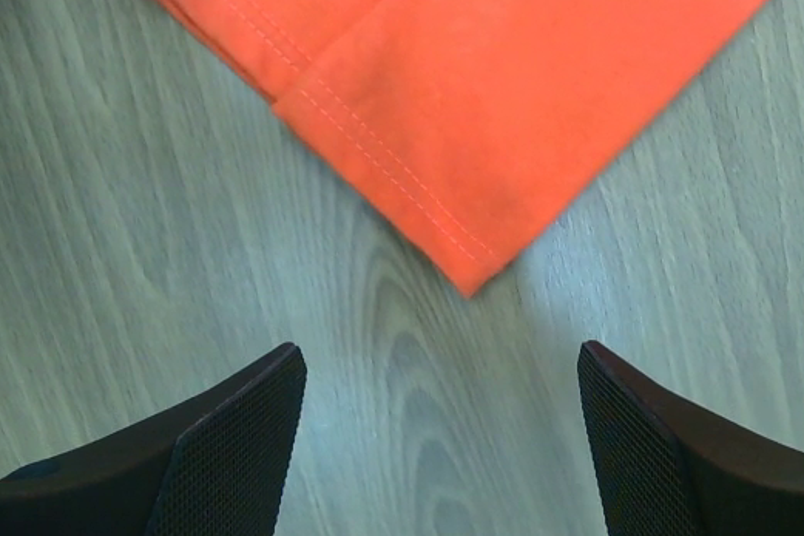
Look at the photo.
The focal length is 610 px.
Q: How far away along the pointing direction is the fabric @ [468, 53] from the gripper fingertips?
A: ~107 mm
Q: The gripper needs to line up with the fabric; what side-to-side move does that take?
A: right by 9 mm
